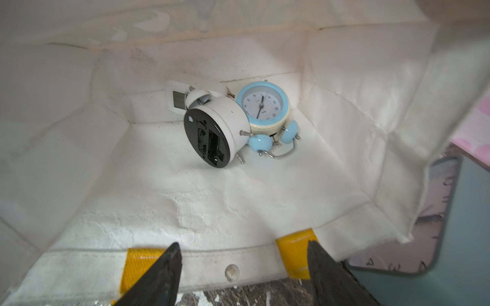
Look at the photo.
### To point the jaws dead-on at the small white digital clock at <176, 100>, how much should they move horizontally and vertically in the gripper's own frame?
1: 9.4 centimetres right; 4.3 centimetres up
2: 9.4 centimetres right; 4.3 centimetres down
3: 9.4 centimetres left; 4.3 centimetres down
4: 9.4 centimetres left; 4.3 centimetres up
4

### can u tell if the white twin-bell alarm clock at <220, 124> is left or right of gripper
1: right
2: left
2

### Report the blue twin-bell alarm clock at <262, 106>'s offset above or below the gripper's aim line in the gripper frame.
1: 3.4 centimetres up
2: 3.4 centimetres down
1

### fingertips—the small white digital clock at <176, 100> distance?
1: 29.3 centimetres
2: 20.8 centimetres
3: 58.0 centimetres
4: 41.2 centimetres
2

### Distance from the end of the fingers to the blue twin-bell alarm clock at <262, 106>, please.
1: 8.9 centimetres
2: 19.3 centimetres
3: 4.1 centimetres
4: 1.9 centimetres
2

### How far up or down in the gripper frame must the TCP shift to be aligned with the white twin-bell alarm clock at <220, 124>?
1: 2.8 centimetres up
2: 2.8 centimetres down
1

